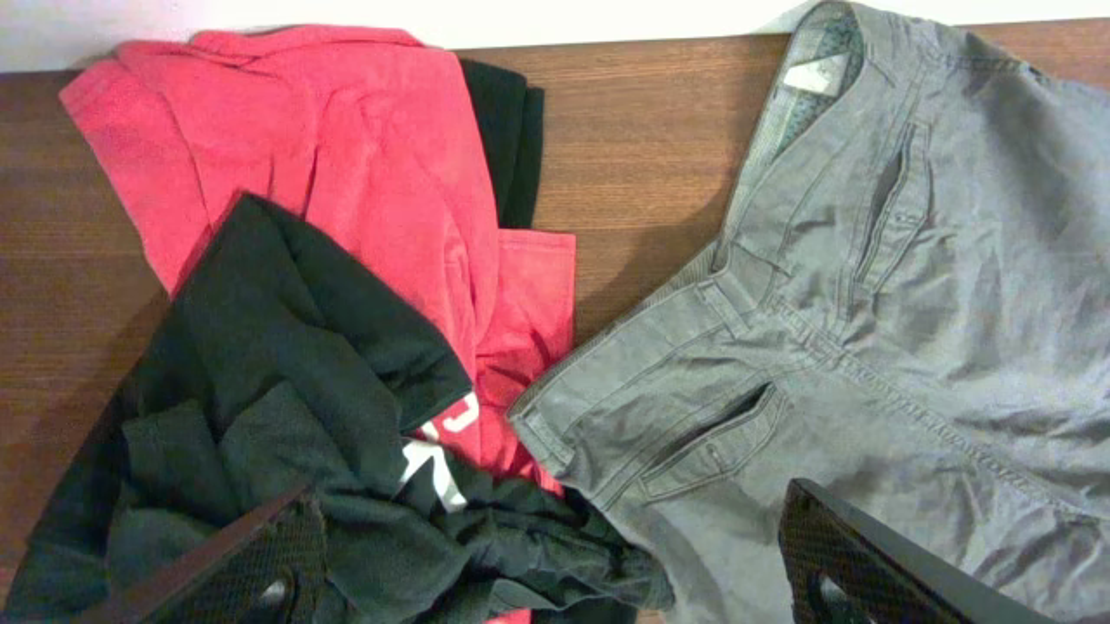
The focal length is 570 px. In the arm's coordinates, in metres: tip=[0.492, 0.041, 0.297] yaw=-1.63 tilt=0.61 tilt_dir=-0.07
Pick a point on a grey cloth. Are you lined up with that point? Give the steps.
Grey cloth: at (864, 354)
Going straight down, the gripper lands at: (552, 429)
Gap right in the picture ≈ 0.226 m
Gap up in the picture ≈ 0.052 m
Picture right, in the arm's axes = (cos(yaw), sin(yaw)) = (cos(-1.63), sin(-1.63)) = (-0.059, -0.998)
Picture up, in the arm's axes = (-sin(yaw), cos(yaw)) = (0.998, -0.059)
Move = gap right · picture right + gap up · picture up = 0.226 · (-0.059, -0.998) + 0.052 · (0.998, -0.059) = (0.039, -0.229) m
Goal = tip + move = (0.492, 0.041) + (0.039, -0.229) = (0.531, -0.188) m
Distance to move = √(0.039² + (-0.229)²) = 0.232 m
Lined up (within 0.02 m)? 0.232 ≥ 0.02, so no
